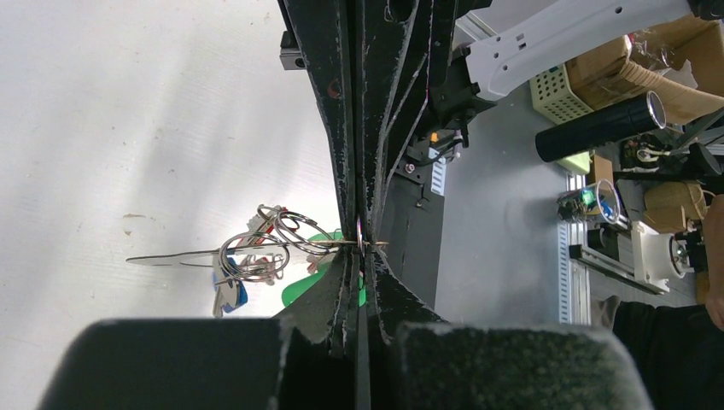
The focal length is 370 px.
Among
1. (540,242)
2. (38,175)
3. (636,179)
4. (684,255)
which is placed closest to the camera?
(38,175)

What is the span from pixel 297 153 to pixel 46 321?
0.924 ft

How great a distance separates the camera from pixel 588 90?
0.714 meters

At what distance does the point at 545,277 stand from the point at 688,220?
343.0 centimetres

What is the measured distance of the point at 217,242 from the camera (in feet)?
1.247

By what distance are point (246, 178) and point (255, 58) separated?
15.1 cm

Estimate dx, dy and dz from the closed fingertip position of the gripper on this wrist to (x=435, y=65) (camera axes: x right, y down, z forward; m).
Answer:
(0.032, -0.082, 0.016)

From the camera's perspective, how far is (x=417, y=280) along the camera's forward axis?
52.3 centimetres

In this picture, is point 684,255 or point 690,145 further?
point 690,145

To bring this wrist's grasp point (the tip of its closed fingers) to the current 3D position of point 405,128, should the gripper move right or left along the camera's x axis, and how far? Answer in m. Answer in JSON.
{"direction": "right", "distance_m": 0.019}

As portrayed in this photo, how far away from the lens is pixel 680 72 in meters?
0.749

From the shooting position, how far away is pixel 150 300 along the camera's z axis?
33.7cm

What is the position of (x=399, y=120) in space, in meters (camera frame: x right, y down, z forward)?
(0.014, -0.037, 0.157)

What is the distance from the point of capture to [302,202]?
0.442 metres

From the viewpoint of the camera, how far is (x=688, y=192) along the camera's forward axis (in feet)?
10.474

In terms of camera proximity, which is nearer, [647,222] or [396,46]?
[396,46]

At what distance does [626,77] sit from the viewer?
2.165ft

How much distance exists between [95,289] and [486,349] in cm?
37.9

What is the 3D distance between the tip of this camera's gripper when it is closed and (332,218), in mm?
315

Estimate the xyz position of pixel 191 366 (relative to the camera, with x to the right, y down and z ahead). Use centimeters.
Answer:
(-1.5, 1.3, 3.1)

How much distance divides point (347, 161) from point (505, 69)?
1.268ft

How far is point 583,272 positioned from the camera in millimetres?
795

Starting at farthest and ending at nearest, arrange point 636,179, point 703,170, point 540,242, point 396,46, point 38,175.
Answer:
point 636,179, point 703,170, point 540,242, point 38,175, point 396,46

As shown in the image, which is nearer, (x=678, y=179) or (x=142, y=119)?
(x=142, y=119)

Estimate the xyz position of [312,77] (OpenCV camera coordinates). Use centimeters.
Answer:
(-1.8, -4.3, 12.3)

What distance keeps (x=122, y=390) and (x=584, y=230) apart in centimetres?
94.5

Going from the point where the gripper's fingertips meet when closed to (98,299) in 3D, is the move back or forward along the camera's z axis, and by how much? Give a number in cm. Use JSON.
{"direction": "forward", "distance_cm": 16.7}
